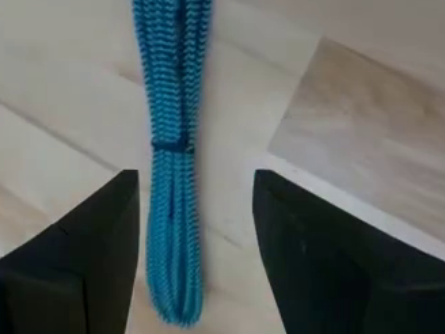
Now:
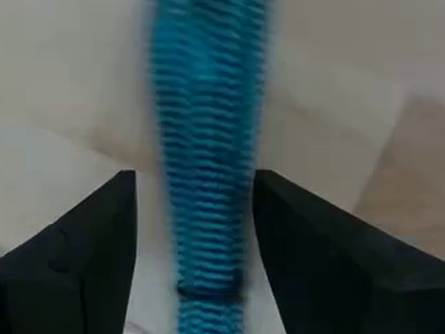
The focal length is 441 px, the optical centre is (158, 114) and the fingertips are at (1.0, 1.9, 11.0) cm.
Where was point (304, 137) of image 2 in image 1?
[249, 68]
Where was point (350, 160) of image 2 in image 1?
[280, 84]
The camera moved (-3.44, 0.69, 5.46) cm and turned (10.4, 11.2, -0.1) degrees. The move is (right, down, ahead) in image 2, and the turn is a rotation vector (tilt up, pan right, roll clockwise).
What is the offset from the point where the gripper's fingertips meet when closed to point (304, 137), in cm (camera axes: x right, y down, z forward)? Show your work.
In image 1: (249, 68)
Lens distortion: small
With the camera's turn undone = (249, 68) rotated by (-10.4, -11.2, 0.1) degrees = (161, 149)
Shift in x = 161 - 304 = -143 px
Pixels from centre = 161 - 158 = 3 px
Depth = (focal length * move right - pixels from centre * move ahead) / shift = (441 * (-3.44) - 3 * 5.46) / (-143) = (-1517.04 - 16.38) / (-143) = -1533.42 / (-143) = 10.7 cm
Right of the camera = (x - centre x) * depth / focal length = (304 - 158) * 10.7 / 441 = 3.5 cm
Down from the camera = (y - centre y) * depth / focal length = (137 - 114) * 10.7 / 441 = 0.6 cm
Offset = (right, down, depth) - fingertips = (3.5, 0.6, 10.7) - (1.0, 1.9, 11.0) = (2.5, -1.3, -0.3) cm
Is that point where the fingertips would close? maybe
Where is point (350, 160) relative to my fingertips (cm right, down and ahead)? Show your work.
In image 1: (280, 84)
Lens distortion: small
With the camera's turn undone = (280, 84) rotated by (-10.4, -11.2, 0.1) degrees = (191, 164)
Shift in x = 191 - 350 = -159 px
Pixels from centre = 191 - 158 = 33 px
Depth = (focal length * move right - pixels from centre * move ahead) / shift = (441 * (-3.44) - 33 * 5.46) / (-159) = (-1517.04 - 180.18) / (-159) = -1697.22 / (-159) = 10.7 cm
Right of the camera = (x - centre x) * depth / focal length = (350 - 158) * 10.7 / 441 = 4.7 cm
Down from the camera = (y - centre y) * depth / focal length = (160 - 114) * 10.7 / 441 = 1.1 cm
Offset = (right, down, depth) - fingertips = (4.7, 1.1, 10.7) - (1.0, 1.9, 11.0) = (3.7, -0.8, -0.3) cm
Is that point where the fingertips would close? maybe
